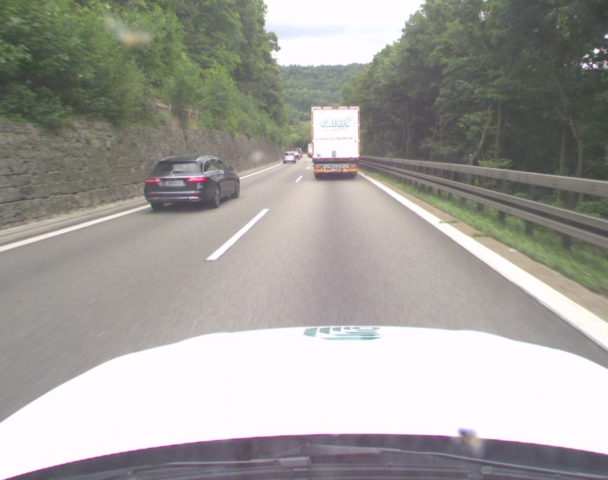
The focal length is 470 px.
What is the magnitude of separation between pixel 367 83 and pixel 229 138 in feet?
97.6

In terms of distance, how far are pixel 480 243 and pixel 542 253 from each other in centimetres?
131

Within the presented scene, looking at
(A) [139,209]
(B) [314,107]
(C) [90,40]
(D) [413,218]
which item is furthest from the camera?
(B) [314,107]

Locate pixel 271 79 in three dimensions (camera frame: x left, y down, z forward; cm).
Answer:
(493, -2410, 6887)

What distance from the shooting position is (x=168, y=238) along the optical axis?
30.0 ft

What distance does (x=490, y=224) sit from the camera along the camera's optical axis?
29.2 ft

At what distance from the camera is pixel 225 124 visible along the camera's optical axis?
117ft

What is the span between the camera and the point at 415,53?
95.1 feet

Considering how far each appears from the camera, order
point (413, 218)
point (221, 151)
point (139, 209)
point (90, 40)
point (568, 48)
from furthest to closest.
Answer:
point (221, 151) > point (568, 48) > point (90, 40) > point (139, 209) > point (413, 218)

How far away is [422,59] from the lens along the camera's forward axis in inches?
1052

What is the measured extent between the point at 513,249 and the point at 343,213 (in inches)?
207

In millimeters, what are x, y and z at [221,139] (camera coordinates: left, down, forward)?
(5569, -6858, 31941)

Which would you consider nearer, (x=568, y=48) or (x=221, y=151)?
(x=568, y=48)

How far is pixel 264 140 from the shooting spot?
191 ft

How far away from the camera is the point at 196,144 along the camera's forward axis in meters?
25.2

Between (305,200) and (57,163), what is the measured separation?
7143 mm

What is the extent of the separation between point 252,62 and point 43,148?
185ft

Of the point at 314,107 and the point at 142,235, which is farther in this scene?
the point at 314,107

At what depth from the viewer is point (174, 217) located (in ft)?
39.7

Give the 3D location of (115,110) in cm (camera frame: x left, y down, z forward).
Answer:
(627, -430, 1560)

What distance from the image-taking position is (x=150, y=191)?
11398 mm

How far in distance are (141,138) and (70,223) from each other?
23.6 ft
